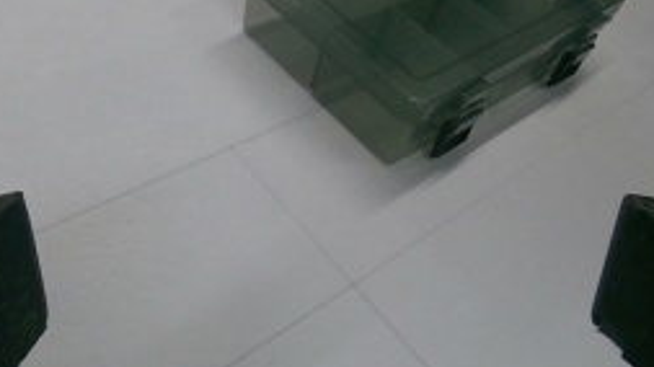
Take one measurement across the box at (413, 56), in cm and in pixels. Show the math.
Physical size: about 18.7 cm
Endpoints: (272, 56), (585, 56)
Size in pixels = 585 - 272 = 313 px
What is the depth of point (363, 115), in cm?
28.3
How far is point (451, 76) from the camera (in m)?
0.27
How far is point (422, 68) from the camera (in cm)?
26.7
